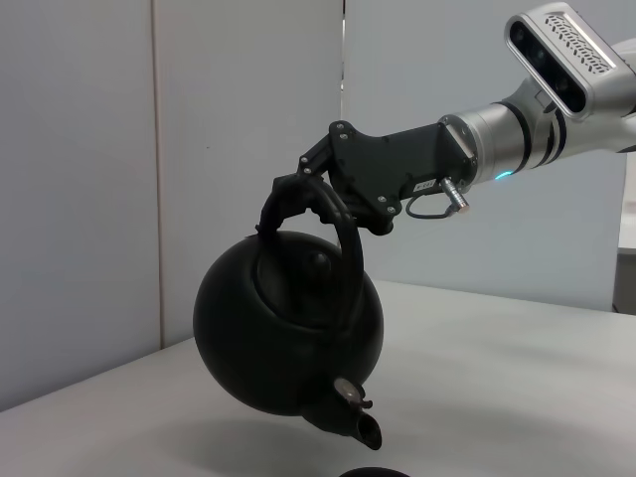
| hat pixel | not found |
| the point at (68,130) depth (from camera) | 52 cm |
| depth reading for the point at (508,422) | 48 cm |
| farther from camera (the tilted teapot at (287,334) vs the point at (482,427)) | the point at (482,427) |
